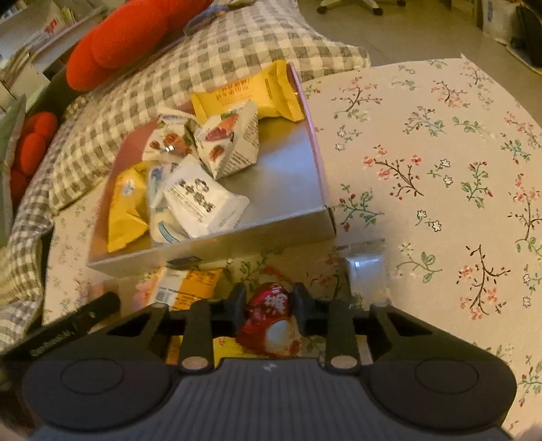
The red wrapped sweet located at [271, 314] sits 12.8 cm from the camera.
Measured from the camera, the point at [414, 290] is 15.0 cm away.
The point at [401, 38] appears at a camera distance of 77.0 cm.
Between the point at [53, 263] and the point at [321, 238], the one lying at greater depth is the point at [53, 263].
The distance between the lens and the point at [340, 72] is 26.7 cm.
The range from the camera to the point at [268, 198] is 21.8 cm.
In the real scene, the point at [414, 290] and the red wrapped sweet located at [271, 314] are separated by 10.1 cm, point to point.
